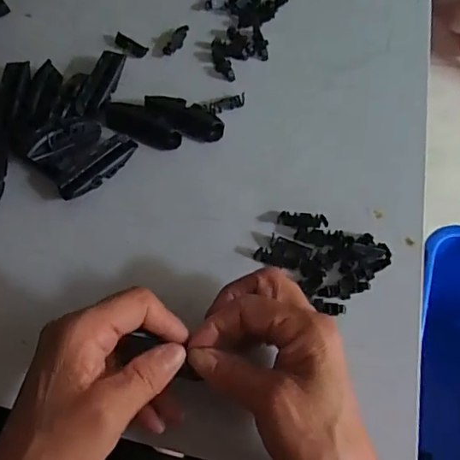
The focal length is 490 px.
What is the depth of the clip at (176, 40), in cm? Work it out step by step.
Edges: (186, 25), (167, 56)
Physical size ≈ 3.3 cm
Apparent size = √((186 - 167)² + (56 - 25)²) = 36 px
Distance = focal length × physical size / apparent size = 490 × 3.3 / 36 = 44.9 cm
